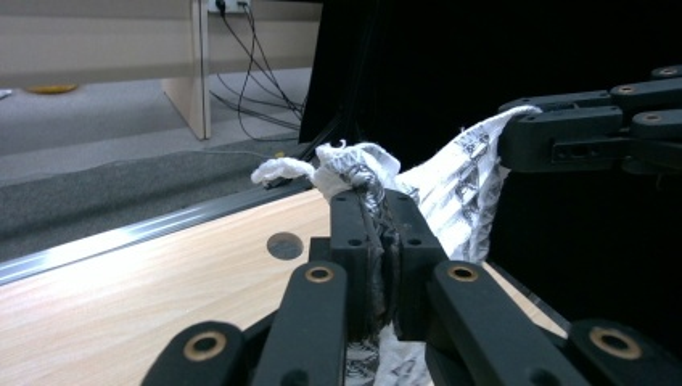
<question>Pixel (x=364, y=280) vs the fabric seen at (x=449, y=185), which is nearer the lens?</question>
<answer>Pixel (x=364, y=280)</answer>
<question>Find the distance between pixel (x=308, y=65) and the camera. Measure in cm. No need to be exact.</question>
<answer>175 cm</answer>
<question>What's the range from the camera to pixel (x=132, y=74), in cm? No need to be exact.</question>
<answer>131 cm</answer>
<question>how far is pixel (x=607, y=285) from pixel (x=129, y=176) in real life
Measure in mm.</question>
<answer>1572 mm</answer>
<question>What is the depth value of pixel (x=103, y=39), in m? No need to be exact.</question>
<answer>1.19 m</answer>
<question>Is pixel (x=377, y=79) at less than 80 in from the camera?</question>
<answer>Yes</answer>
